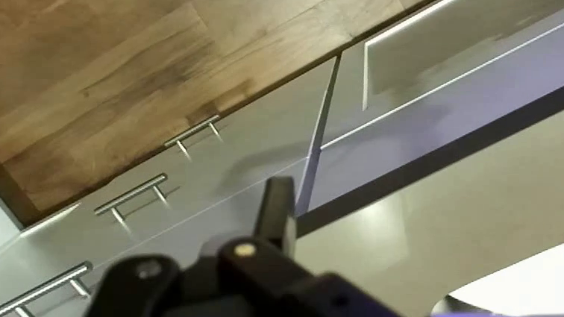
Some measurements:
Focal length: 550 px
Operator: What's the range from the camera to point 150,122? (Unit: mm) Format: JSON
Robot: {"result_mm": 1385}
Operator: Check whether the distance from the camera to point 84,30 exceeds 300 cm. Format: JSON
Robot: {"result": false}
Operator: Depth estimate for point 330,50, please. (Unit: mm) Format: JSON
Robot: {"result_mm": 1253}
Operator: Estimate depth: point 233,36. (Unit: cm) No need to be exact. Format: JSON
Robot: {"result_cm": 128}
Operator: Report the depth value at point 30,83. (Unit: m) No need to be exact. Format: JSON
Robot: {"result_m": 1.39}
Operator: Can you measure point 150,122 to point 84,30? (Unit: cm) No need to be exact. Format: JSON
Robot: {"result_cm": 26}
